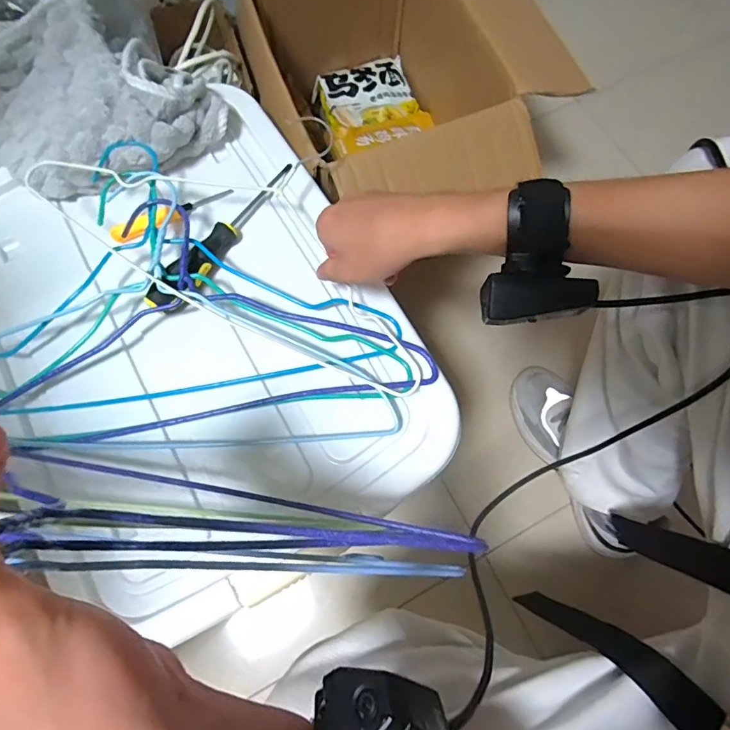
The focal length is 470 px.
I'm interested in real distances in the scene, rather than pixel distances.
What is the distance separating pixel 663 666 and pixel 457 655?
0.496 ft

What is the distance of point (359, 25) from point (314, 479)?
0.704 meters

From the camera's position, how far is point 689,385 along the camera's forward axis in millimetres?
373

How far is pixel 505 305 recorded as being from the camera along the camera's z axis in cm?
30.8

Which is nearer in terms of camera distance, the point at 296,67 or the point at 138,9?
the point at 138,9

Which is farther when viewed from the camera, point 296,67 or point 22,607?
point 296,67

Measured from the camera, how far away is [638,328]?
15.18 inches

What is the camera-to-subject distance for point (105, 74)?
1.449 ft

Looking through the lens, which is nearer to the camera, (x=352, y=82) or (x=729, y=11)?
(x=352, y=82)

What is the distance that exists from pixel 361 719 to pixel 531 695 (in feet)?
0.769

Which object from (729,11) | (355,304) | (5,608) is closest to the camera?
(5,608)

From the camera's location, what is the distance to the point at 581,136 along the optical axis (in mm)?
882

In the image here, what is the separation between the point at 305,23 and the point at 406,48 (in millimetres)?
176

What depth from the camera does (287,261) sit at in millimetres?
477

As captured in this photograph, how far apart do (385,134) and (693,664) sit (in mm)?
717

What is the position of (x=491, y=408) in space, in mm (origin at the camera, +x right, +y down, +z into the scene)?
(207, 68, 784)

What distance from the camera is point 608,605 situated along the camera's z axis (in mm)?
615

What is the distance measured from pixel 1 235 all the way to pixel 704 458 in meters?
0.684

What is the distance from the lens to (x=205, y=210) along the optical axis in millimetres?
487

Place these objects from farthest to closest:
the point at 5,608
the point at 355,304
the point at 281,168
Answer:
1. the point at 281,168
2. the point at 355,304
3. the point at 5,608

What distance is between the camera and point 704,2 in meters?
1.071

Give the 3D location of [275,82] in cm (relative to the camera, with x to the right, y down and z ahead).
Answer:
(-10.3, -32.7, 53.0)

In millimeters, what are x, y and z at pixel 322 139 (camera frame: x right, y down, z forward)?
(-67, -361, 738)
